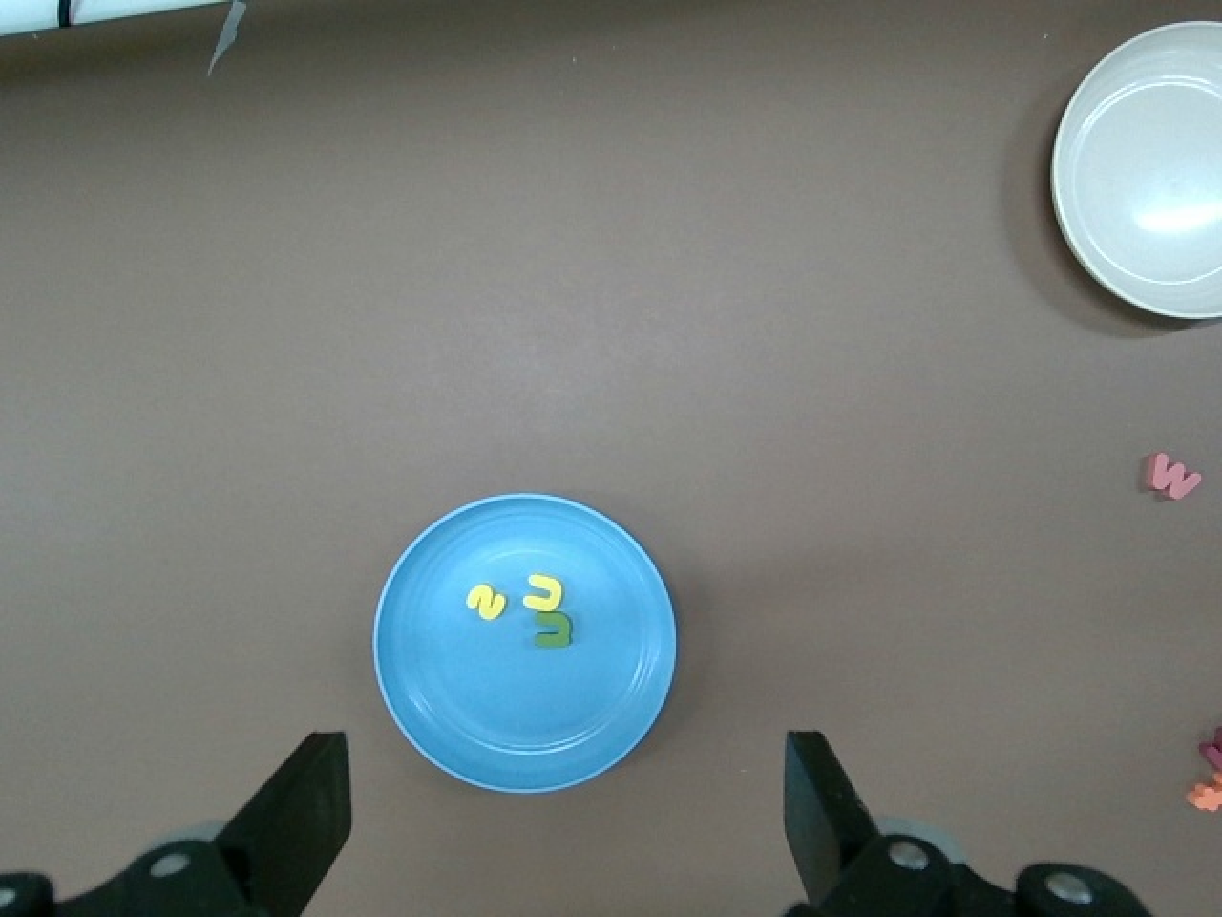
Before I do anything, I need to know how wide the blue plate is. In centimetres, please. Tell me briefly. -> Width-wise, the blue plate comes in at 20 cm.
